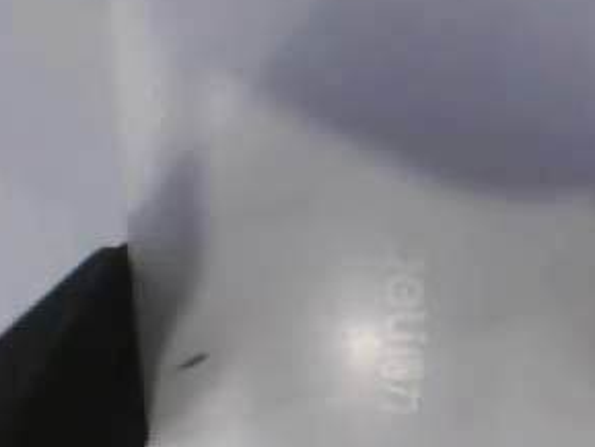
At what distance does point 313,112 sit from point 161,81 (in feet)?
0.05

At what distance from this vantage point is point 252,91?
0.10m

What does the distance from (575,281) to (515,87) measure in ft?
0.08

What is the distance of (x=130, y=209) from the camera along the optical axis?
0.11 meters

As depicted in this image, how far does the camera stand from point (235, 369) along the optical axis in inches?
4.62

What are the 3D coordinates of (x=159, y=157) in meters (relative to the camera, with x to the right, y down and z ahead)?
(-0.014, -0.007, 0.107)

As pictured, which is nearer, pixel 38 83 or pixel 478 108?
pixel 478 108

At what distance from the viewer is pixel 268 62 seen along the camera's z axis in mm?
100

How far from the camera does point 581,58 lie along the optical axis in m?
0.10

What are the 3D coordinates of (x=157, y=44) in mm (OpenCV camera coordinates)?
(-14, -18, 101)

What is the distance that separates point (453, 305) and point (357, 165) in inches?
0.76

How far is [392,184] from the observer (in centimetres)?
10.4

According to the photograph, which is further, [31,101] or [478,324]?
[31,101]

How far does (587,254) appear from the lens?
10.6 centimetres

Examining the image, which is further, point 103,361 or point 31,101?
point 31,101

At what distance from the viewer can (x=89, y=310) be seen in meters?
0.10

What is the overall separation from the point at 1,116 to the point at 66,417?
0.06 metres

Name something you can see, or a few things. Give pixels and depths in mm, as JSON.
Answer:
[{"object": "white glossy oblong plastic eraser", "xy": [408, 95], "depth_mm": 100}]
